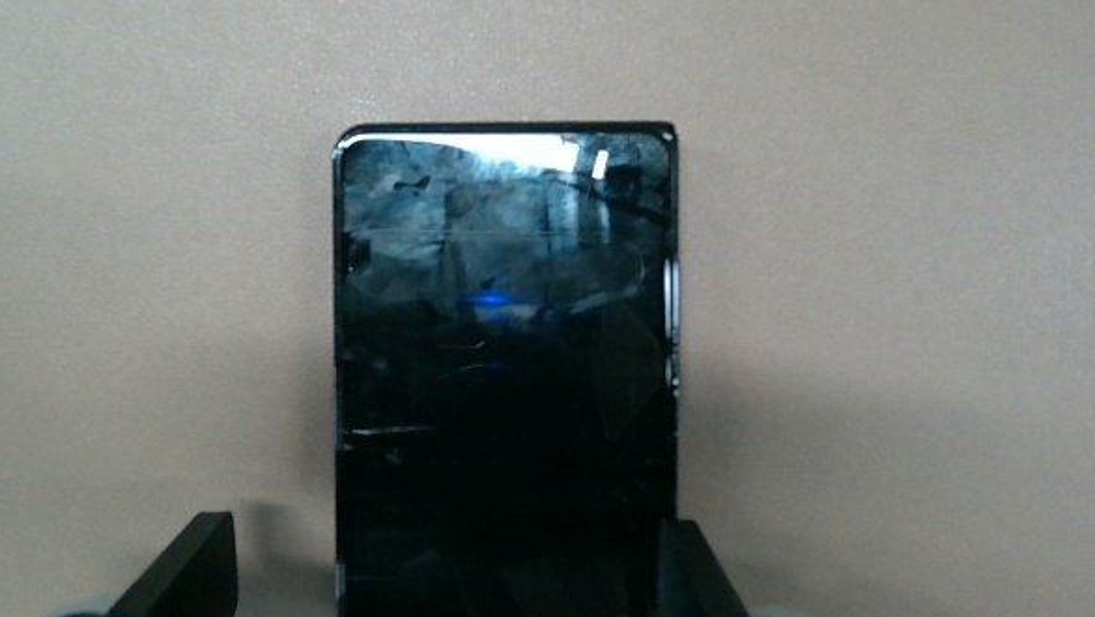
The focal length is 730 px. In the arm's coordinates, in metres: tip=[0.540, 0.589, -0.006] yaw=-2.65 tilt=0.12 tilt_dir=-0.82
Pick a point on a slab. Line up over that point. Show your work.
Slab: at (505, 344)
Spot straight below the gripper: (454, 535)
Gap right in the image ≈ 0.012 m
Gap up in the image ≈ 0.044 m
Image right, in the arm's axes = (cos(yaw), sin(yaw)) = (cos(-2.65), sin(-2.65)) = (-0.882, -0.472)
Image up, in the arm's axes = (-sin(yaw), cos(yaw)) = (0.472, -0.882)
Move = gap right * image right + gap up * image up = 0.012 * (-0.882, -0.472) + 0.044 * (0.472, -0.882) = (0.010, -0.044) m
Goal = tip + move = (0.540, 0.589) + (0.010, -0.044) = (0.550, 0.545) m
Distance to move = sqrt(0.010^2 + (-0.044)^2) = 0.045 m
Lined up to begin with (within 0.02 m)? 0.045 >= 0.02, so no
